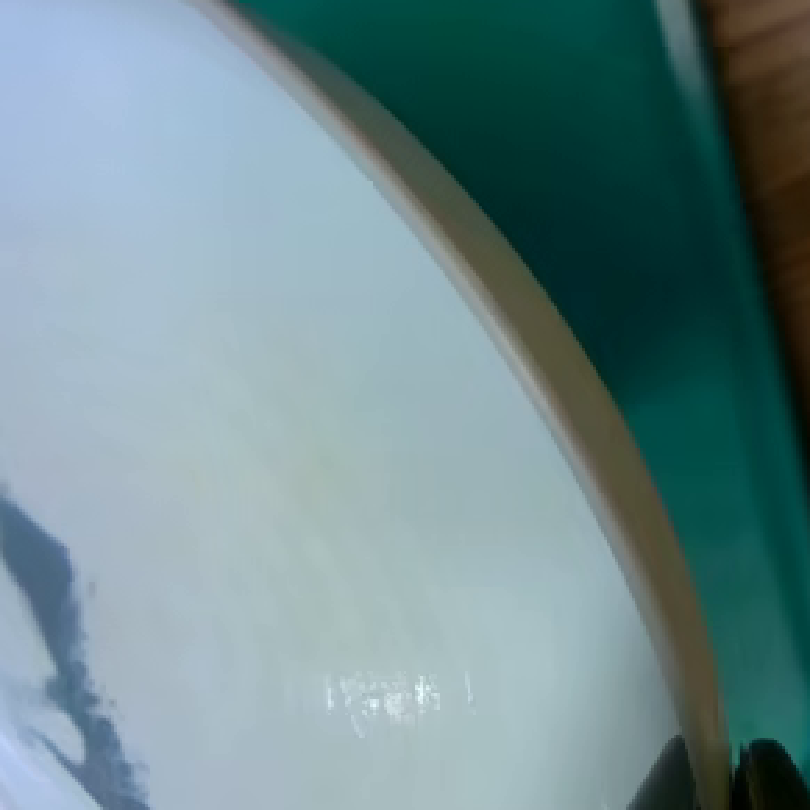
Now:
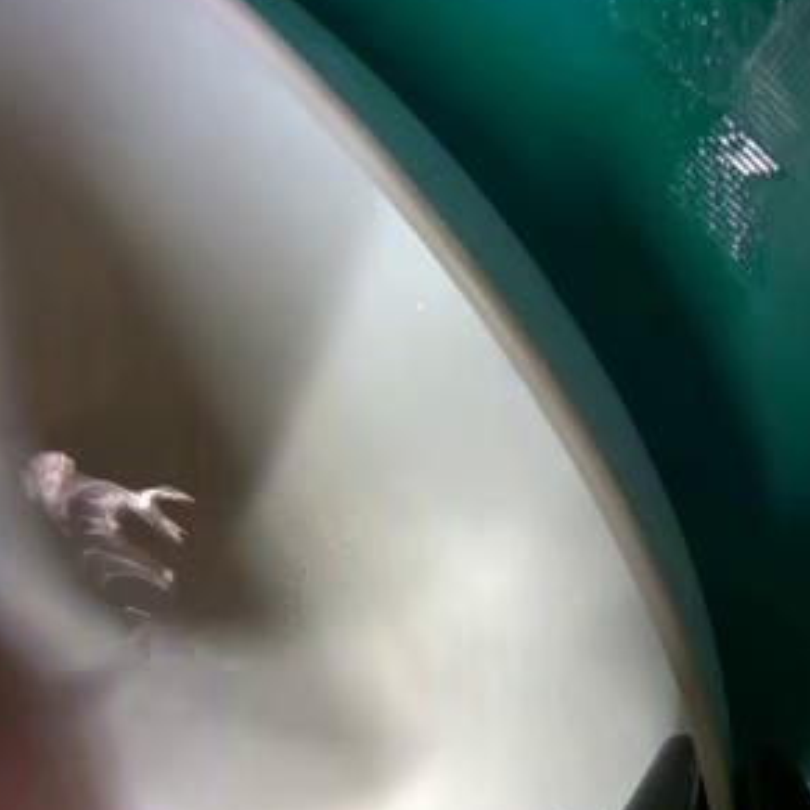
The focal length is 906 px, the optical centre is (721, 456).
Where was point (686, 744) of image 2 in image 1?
on the gripper
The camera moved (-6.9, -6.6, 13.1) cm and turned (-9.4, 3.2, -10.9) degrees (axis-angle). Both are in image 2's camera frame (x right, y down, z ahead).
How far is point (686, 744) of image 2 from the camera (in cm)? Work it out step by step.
In image 1: it moves with the camera, so can't triangulate
Depth ≈ 8.9 cm
